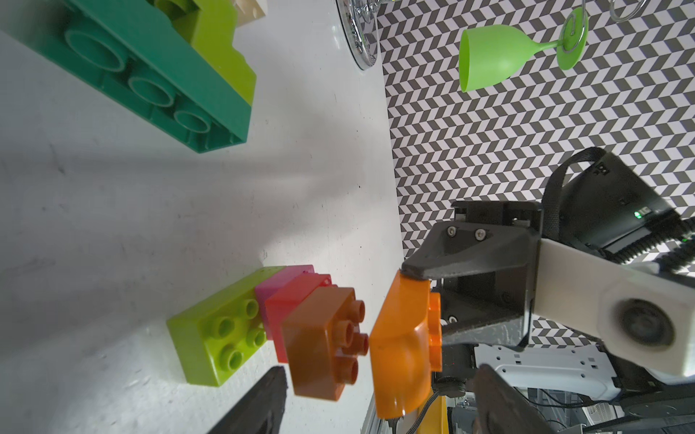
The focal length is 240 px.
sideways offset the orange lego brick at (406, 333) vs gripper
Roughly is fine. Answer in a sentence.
Seen from the wrist camera, the orange lego brick at (406, 333) is offset from the fingertips by 13 millimeters right.
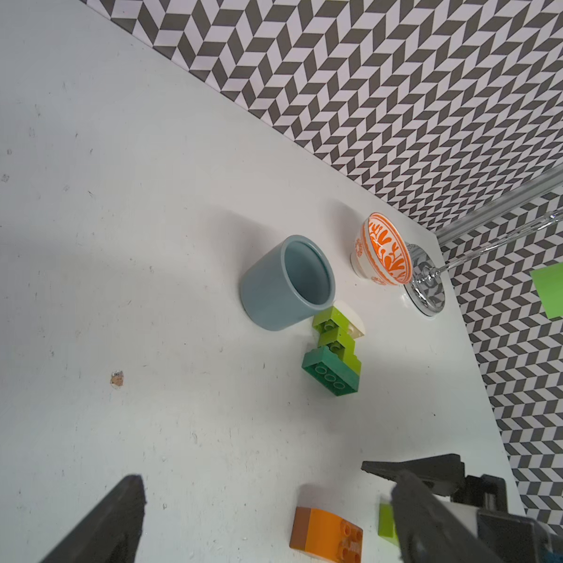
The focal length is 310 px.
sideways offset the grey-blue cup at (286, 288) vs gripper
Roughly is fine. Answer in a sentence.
Seen from the wrist camera, the grey-blue cup at (286, 288) is offset from the fingertips by 32 millimeters right.
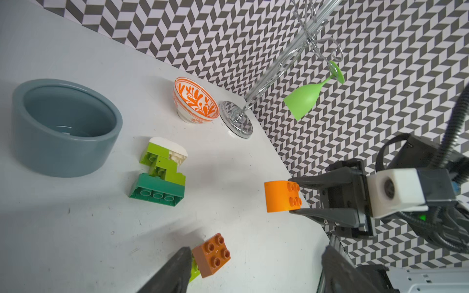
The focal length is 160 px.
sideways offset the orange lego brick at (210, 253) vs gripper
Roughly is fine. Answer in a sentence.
Seen from the wrist camera, the orange lego brick at (210, 253) is offset from the fingertips by 44 millimeters left.
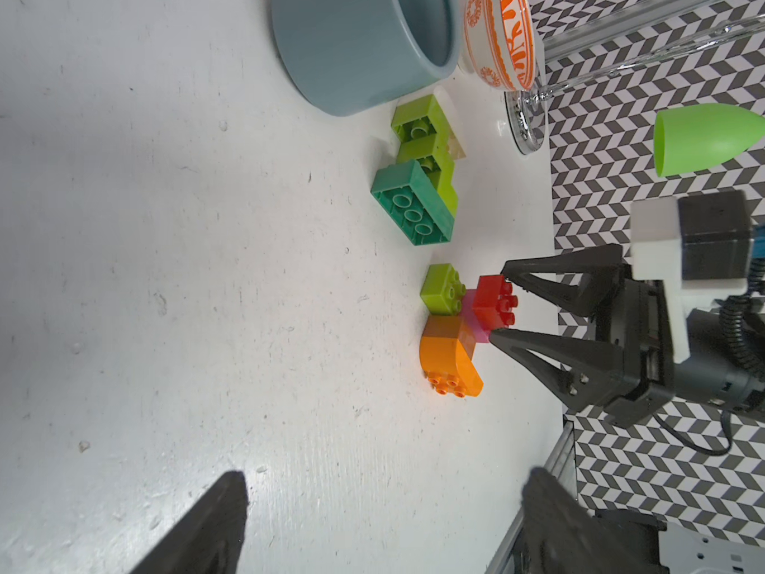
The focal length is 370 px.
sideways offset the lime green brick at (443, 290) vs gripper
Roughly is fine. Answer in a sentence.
Seen from the wrist camera, the lime green brick at (443, 290) is offset from the fingertips by 61 millimeters right.
